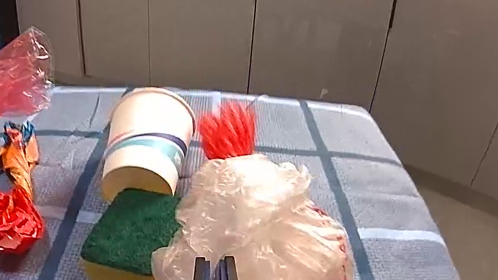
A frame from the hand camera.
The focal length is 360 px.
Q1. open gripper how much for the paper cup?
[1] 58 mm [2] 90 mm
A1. 1

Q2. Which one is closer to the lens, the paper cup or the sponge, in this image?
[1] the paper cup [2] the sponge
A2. 2

